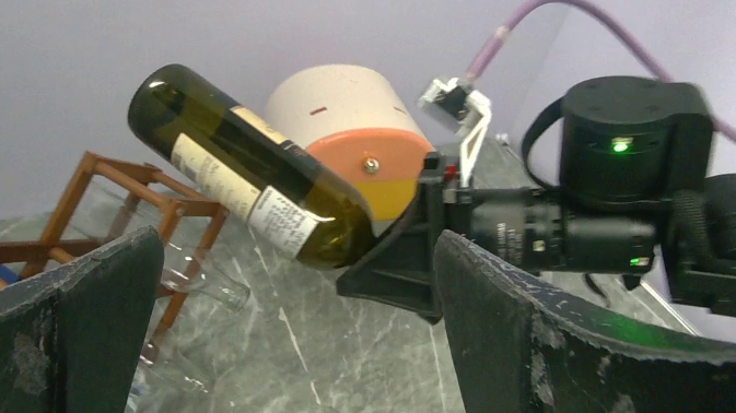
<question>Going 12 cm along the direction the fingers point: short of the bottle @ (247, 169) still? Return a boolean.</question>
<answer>true</answer>
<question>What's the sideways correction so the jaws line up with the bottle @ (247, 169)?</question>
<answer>left 4.8 cm</answer>
